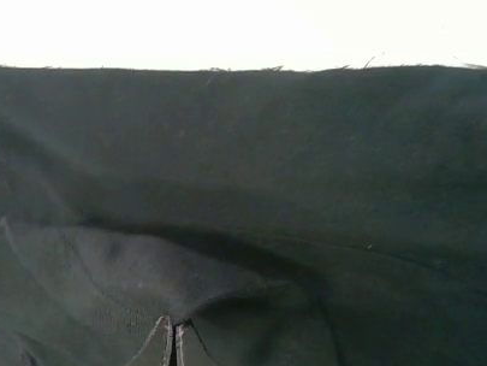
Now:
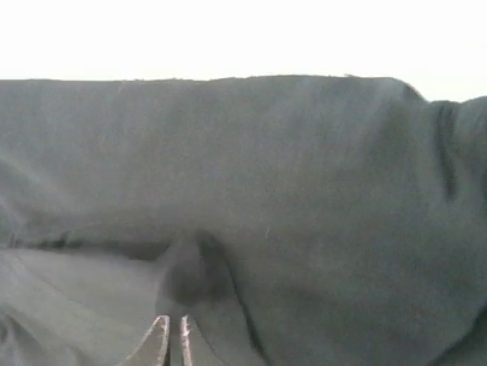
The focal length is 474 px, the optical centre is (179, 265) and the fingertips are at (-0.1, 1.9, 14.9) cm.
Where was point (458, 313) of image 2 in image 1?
out of view
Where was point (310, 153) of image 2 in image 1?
[444, 157]
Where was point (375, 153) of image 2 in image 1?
out of view
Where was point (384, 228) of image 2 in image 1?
out of view
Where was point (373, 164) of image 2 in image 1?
out of view
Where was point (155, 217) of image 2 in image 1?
[232, 222]
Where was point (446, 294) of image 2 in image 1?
out of view
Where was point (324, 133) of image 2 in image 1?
[466, 135]
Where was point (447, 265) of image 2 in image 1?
out of view
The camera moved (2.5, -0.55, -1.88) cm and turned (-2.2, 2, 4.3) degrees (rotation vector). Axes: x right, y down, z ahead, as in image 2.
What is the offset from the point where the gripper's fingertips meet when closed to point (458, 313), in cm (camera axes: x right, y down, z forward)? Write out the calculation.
Match in image 1: out of view, so can't triangulate
Depth ≈ 13.0 cm
Right of the camera = (x - centre x) × depth / focal length = (458 - 179) × 13.0 / 474 = 7.7 cm
Down from the camera = (y - centre y) × depth / focal length = (313 - 265) × 13.0 / 474 = 1.3 cm
Offset = (right, down, depth) - fingertips = (7.7, 1.3, 13.0) - (-0.1, 1.9, 14.9) = (7.8, -0.6, -1.9) cm
Between the fingers? no
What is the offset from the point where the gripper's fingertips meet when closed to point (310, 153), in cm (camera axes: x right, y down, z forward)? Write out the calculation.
Match in image 1: (444, 157)
Lens distortion: small
Without the rotation = (444, 157) rotated by (2.2, -2, -4.3) degrees = (416, 121)
Disparity in x = 416 - 310 = 106 px
Pixels from centre = 416 - 179 = 237 px
Depth = (focal length × move right - pixels from centre × move ahead) / disparity = (474 × 2.5 - 237 × (-1.88)) / 106 = (1185 - (-445.56)) / 106 = 1630.56 / 106 = 15.4 cm
Right of the camera = (x - centre x) × depth / focal length = (310 - 179) × 15.4 / 474 = 4.3 cm
Down from the camera = (y - centre y) × depth / focal length = (153 - 265) × 15.4 / 474 = -3.6 cm
Offset = (right, down, depth) - fingertips = (4.3, -3.6, 15.4) - (-0.1, 1.9, 14.9) = (4.4, -5.5, 0.5) cm
Between the fingers? no
